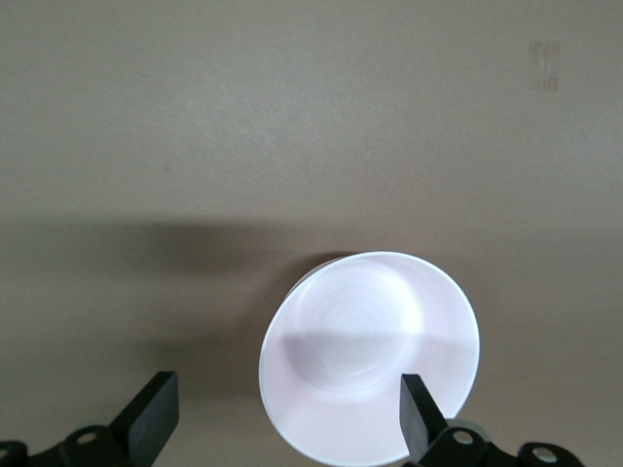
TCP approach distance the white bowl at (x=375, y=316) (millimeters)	74
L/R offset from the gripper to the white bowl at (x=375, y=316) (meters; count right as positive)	+0.048
